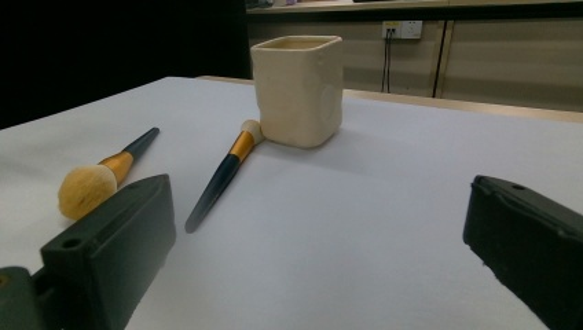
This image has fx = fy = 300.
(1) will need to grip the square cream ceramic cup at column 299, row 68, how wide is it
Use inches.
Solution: Around 3.8in
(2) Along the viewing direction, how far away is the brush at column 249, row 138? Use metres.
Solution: Around 0.339m
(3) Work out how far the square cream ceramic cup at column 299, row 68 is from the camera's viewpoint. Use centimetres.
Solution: Around 28.5cm
